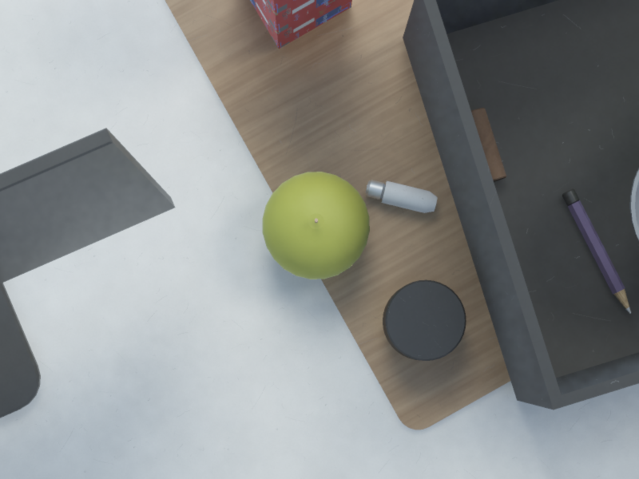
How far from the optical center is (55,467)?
1126 mm

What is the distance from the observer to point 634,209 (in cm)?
102.1

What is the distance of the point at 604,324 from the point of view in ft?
3.710

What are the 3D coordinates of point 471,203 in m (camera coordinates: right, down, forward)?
(0.110, -0.026, 1.048)

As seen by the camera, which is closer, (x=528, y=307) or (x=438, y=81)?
(x=528, y=307)

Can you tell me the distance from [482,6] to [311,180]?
0.596 feet

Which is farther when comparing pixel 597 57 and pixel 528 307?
pixel 597 57

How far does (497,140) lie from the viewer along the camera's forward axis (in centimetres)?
114.1

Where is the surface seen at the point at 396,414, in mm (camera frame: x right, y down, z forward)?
(60, 137, 1130)

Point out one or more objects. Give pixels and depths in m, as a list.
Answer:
- pencil (596,247): 1.125 m
- cylinder (424,320): 1.088 m

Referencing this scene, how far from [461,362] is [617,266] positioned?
0.144 m

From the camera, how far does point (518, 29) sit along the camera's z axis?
114.8 cm

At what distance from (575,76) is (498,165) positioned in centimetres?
9.8

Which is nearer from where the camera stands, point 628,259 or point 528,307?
point 528,307

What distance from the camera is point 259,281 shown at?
1.137 meters

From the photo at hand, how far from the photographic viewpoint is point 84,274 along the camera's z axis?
113.7 cm

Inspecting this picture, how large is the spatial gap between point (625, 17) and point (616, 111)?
76mm

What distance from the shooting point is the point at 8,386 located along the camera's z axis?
112.0cm
